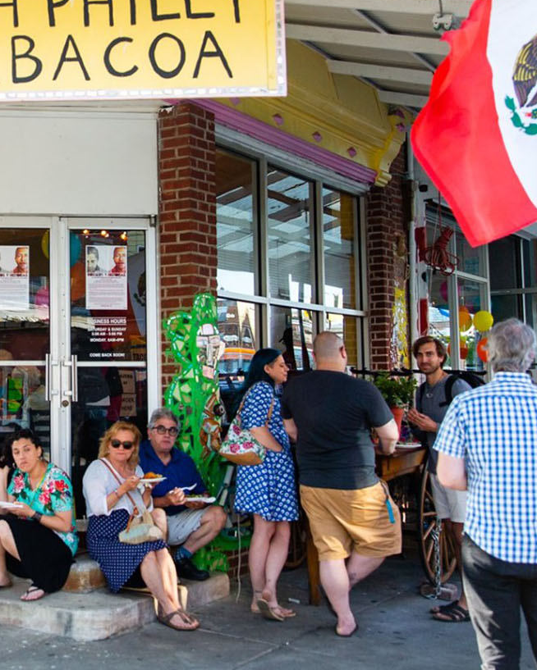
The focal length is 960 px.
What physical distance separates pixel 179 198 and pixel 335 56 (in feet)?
7.84

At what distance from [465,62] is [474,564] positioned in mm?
2230

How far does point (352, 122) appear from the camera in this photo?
875cm

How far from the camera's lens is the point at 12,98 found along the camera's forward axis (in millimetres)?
4305

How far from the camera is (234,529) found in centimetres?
702

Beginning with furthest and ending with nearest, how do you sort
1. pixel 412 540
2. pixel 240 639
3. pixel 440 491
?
pixel 412 540, pixel 440 491, pixel 240 639

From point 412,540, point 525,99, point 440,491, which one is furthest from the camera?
point 412,540

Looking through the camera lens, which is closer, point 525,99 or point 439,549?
point 525,99

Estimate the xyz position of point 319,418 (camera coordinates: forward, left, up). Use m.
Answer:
(5.80, -0.31, -0.50)

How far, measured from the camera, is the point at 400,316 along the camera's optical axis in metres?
9.72

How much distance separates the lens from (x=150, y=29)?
14.2 feet

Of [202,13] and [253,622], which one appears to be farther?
[253,622]

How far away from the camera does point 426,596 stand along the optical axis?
22.5ft

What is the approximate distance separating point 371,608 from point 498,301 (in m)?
8.61

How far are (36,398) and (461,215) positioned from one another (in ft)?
12.1

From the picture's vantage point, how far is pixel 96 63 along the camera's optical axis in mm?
4294

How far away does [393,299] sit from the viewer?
957 centimetres

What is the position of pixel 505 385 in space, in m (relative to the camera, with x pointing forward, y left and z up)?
(3.89, -0.95, -0.20)

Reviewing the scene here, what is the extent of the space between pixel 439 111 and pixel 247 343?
3592 millimetres

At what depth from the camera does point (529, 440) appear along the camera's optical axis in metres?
3.78

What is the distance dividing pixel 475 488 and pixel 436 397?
3122mm

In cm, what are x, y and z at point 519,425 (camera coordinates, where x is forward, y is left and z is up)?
(380, -97, -35)
